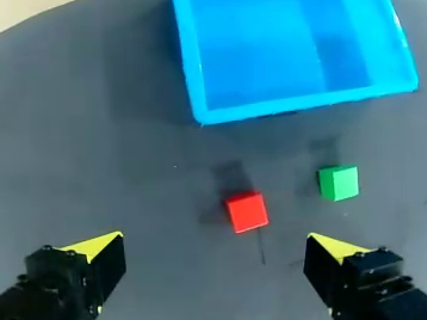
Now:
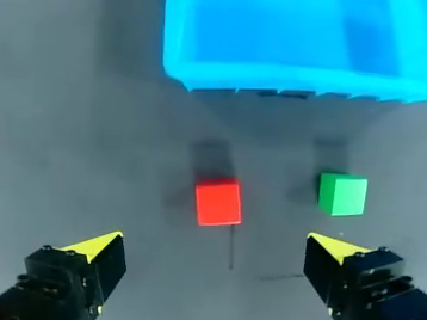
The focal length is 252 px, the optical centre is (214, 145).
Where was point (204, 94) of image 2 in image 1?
[214, 127]
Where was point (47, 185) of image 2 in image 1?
[85, 230]
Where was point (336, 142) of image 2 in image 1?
[327, 142]
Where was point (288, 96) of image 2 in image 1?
[281, 115]
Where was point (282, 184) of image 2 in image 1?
[290, 185]
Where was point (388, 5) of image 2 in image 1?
[349, 15]
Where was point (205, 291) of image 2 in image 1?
[246, 288]
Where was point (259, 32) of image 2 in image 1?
[249, 65]
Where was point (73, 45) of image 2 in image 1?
[84, 99]
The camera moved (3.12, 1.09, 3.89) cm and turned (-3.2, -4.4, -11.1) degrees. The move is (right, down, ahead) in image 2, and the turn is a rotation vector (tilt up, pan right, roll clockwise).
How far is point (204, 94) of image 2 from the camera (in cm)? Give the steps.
In image 1: (214, 127)
Lens distortion: small
With the camera's turn undone = (214, 127) rotated by (3.2, 4.4, 11.1) degrees = (238, 115)
Parallax in x = 238 − 204 = 34 px
Pixels from centre = 238 − 214 = 24 px
Depth = (focal length × move right − pixels from centre × move ahead) / parallax = (252 × 3.12 − 24 × 3.89) / 34 = (786.24 − 93.36) / 34 = 692.88 / 34 = 20.4 cm
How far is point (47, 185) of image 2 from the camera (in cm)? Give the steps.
In image 1: (85, 230)
Lens distortion: too large to triangulate
Depth by eye ≈ 20.0 cm
